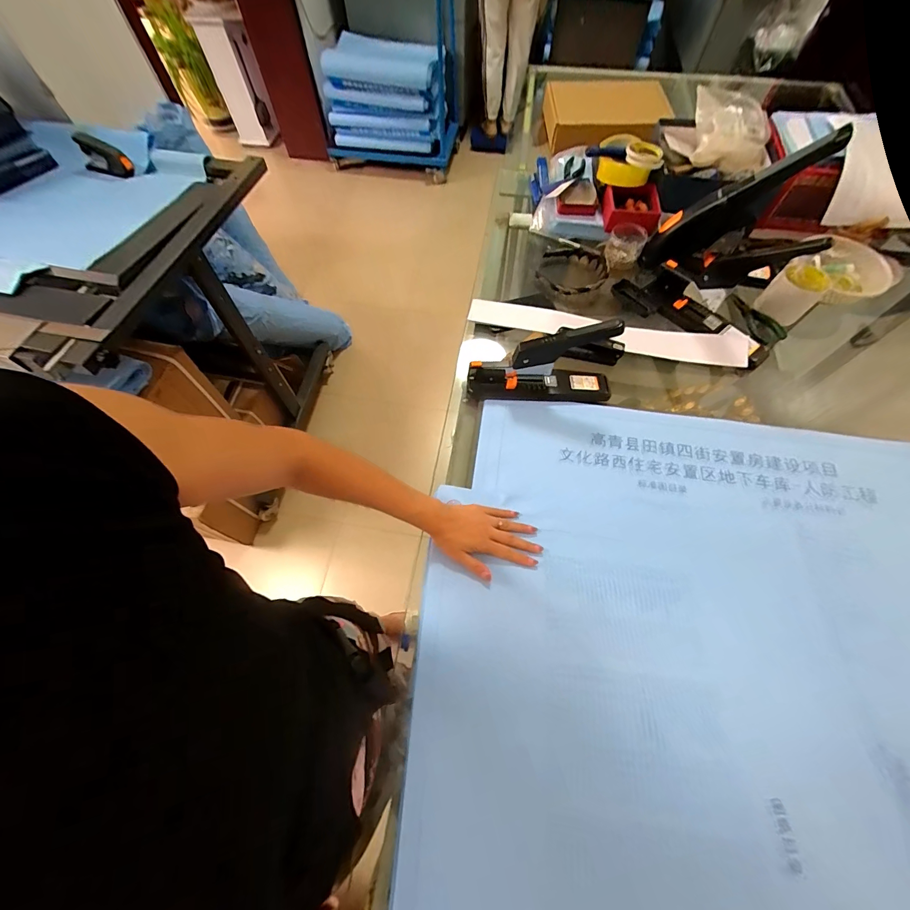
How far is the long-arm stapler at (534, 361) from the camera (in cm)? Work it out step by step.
Opposite edges: (466, 378), (607, 378)
True size ≈ 26.1 cm
Apparent size = 607 - 466 = 141 px
Focal length ≈ 380 px
Depth = focal length · true size / apparent size = 380 · 26.1 / 141 = 70.3 cm
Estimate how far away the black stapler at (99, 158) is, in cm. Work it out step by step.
Opposite edges: (72, 140), (135, 169)
True size ≈ 19.1 cm
Apparent size = √((135 - 72)² + (169 - 140)²) = 69 px
Depth = focal length · true size / apparent size = 380 · 19.1 / 69 = 105.2 cm
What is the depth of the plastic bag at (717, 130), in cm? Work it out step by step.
Opposite edges: (661, 131), (770, 131)
True size ≈ 28.1 cm
Apparent size = 770 - 661 = 109 px
Depth = focal length · true size / apparent size = 380 · 28.1 / 109 = 98.0 cm
